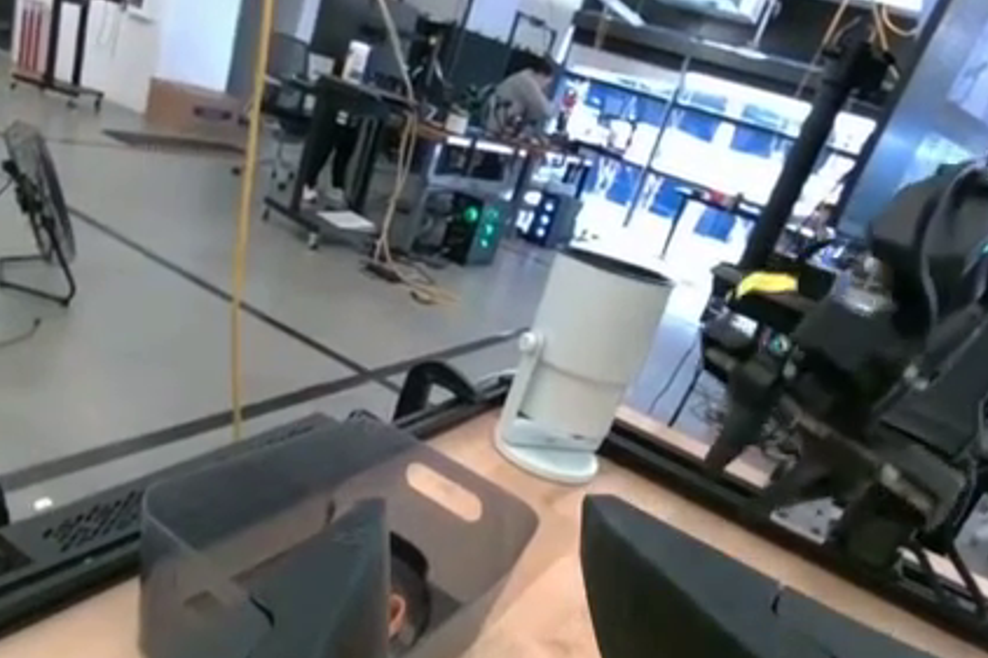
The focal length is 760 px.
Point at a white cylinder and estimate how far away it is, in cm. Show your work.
Location: (605, 298)
Edge pixels: (533, 325), (642, 364)
Size in the image = √((642 − 533)² + (364 − 325)²) = 116 px
True size ≈ 9.8 cm
Depth = focal length × true size / size in the image = 760 × 9.8 / 116 = 64.2 cm
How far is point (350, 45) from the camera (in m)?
4.477
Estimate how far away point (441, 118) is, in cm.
490.2
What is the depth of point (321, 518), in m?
0.500
